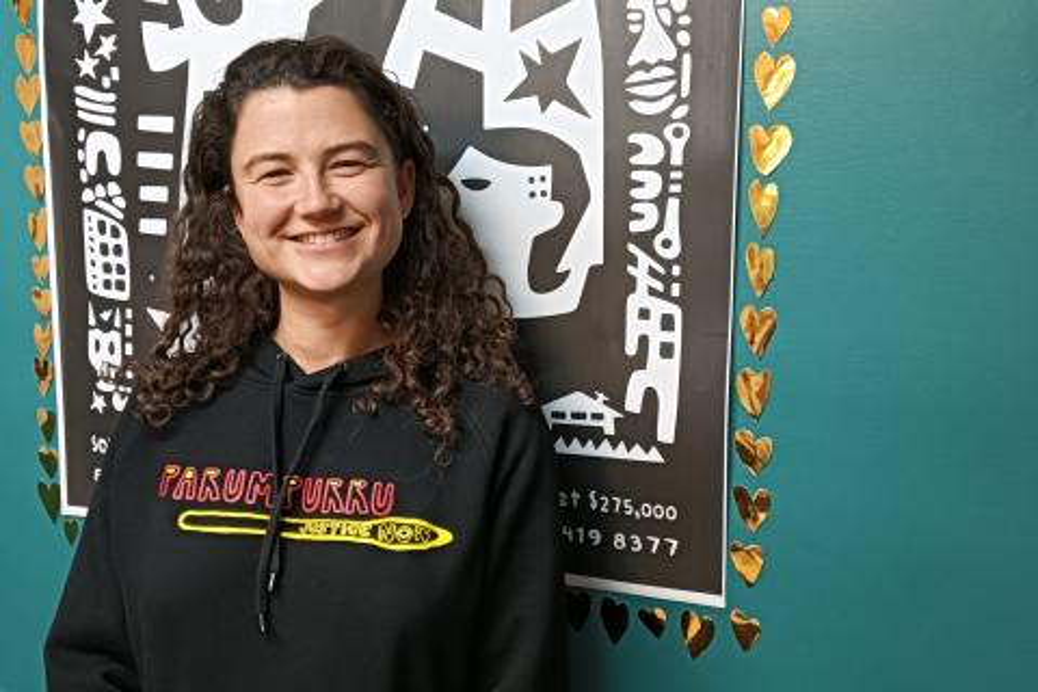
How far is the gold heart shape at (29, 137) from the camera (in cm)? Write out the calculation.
Opposite edges: (32, 121), (33, 154)
Real size ~ 4.7 cm
Size in pixels = sqrt((33 - 32)**2 + (154 - 121)**2) = 33 px
Focal length ~ 1010 px
Depth = focal length * real size / size in pixels = 1010 * 4.7 / 33 = 143.8 cm
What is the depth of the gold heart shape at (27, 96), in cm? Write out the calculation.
Opposite edges: (29, 76), (29, 113)
Real size ~ 5.2 cm
Size in pixels = 113 - 76 = 37 px
Depth = focal length * real size / size in pixels = 1010 * 5.2 / 37 = 141.9 cm
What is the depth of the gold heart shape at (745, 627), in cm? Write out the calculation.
Opposite edges: (744, 612), (744, 650)
Real size ~ 4.2 cm
Size in pixels = 650 - 612 = 38 px
Depth = focal length * real size / size in pixels = 1010 * 4.2 / 38 = 111.6 cm
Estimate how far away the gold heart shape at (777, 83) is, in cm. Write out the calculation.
Opposite edges: (768, 52), (768, 109)
Real size ~ 5.8 cm
Size in pixels = 109 - 52 = 57 px
Depth = focal length * real size / size in pixels = 1010 * 5.8 / 57 = 102.8 cm
